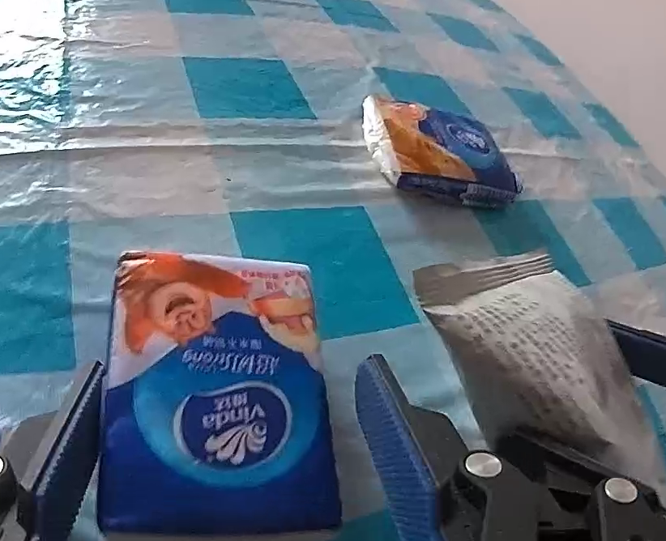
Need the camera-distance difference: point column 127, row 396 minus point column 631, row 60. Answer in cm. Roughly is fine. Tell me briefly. I'd say -48 cm.
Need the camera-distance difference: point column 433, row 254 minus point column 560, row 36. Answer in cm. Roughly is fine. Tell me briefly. I'd say -49 cm.
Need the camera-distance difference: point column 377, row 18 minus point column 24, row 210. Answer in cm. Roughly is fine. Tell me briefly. I'd say 20 cm.
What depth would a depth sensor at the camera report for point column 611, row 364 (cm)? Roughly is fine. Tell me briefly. 15 cm.
